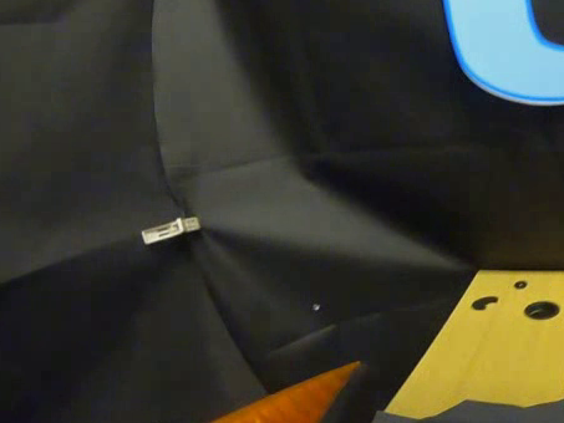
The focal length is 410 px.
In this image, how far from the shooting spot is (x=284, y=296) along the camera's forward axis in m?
0.694

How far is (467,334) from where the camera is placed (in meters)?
0.501

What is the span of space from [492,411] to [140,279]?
527mm

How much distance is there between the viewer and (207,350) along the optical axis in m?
0.659

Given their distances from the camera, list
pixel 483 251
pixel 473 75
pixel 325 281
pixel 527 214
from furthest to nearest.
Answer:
pixel 325 281 → pixel 483 251 → pixel 527 214 → pixel 473 75

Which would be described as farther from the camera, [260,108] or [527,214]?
[260,108]

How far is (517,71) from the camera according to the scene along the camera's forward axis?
397 mm

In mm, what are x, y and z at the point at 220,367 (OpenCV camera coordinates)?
(-135, 303, 664)

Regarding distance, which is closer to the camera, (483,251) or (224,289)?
(483,251)

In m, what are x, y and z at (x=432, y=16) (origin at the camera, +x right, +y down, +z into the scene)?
(0.172, -0.290, 0.435)

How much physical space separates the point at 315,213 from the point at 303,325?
0.744ft

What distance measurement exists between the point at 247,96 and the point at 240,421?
62.7 cm

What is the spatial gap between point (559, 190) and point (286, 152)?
44.6cm

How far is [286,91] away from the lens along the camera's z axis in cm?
62.9

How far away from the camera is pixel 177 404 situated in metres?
0.592

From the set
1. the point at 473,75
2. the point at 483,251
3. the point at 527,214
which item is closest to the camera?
the point at 473,75

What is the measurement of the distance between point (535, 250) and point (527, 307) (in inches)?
4.76

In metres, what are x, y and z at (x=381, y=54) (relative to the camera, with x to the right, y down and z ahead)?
(0.123, -0.249, 0.505)

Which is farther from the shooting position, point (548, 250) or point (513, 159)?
point (548, 250)

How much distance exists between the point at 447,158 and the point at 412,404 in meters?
0.386

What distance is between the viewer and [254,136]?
67.5 centimetres

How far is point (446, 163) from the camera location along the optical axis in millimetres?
537

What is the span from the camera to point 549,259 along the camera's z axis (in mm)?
545
